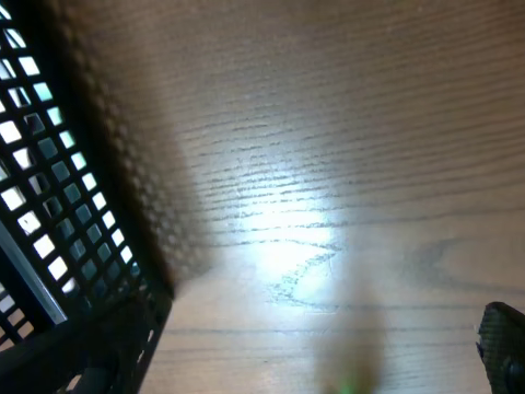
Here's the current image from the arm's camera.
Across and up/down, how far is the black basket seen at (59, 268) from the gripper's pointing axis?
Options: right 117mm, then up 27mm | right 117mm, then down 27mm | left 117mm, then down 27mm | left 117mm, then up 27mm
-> left 117mm, then down 27mm
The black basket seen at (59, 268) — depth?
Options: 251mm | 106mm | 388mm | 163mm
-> 163mm
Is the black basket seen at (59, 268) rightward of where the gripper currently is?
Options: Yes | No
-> No
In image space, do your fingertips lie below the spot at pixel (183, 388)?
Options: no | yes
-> no
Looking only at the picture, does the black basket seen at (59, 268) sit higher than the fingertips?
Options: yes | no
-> yes
